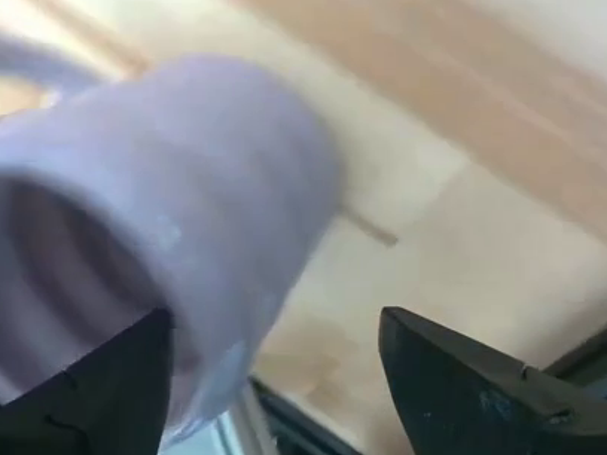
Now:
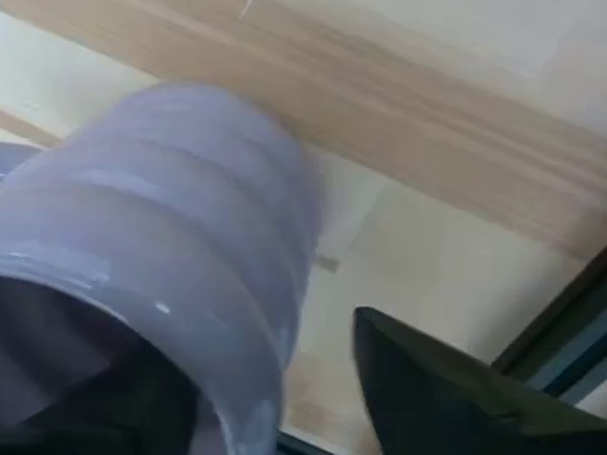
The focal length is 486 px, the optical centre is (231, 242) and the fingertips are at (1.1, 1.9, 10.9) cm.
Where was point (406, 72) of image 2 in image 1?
[516, 46]
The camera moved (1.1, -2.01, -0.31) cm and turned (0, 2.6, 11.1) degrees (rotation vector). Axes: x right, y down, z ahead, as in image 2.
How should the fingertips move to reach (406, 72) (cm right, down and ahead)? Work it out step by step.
In image 1: (516, 46)
Lens distortion: small
Corrected for the turn = (516, 46) rotated by (0, -2.6, -11.1) degrees = (446, 3)
Parallax in y = 3 - 72 = -69 px
Pixels from centre = 3 - 242 = -239 px
Depth = (focal length * move down - pixels from centre * move ahead) / parallax = (486 * (-2.01) - (-239) * (-0.31)) / (-69) = (-976.86 - 74.09) / (-69) = -1050.95 / (-69) = 15.2 cm
Right of the camera = (x - centre x) * depth / focal length = (406 - 231) * 15.2 / 486 = 5.5 cm
Down from the camera = (y - centre y) * depth / focal length = (72 - 242) * 15.2 / 486 = -5.3 cm
From the fingertips = (right, down, depth) - fingertips = (5.5, -5.3, 15.2) - (1.1, 1.9, 10.9) = (4.4, -7.2, 4.3) cm
Would the fingertips close on that exact spot? no
